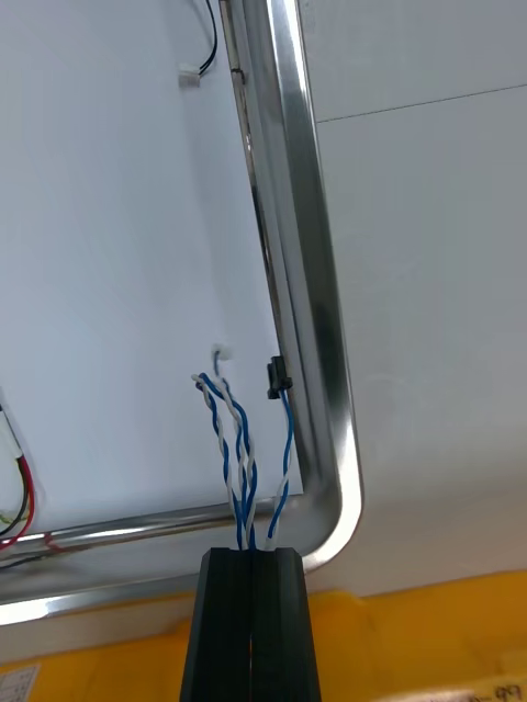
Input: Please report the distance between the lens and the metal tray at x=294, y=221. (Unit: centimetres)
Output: approximately 16.1 centimetres
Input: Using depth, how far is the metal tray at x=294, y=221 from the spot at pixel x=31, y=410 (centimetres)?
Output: approximately 14.9 centimetres
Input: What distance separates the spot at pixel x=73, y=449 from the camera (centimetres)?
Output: approximately 20.8 centimetres
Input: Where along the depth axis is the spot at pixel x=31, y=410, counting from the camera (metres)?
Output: approximately 0.204 metres
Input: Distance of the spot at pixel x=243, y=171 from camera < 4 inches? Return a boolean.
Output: false
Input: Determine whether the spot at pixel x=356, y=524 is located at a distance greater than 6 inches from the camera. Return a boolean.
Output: true
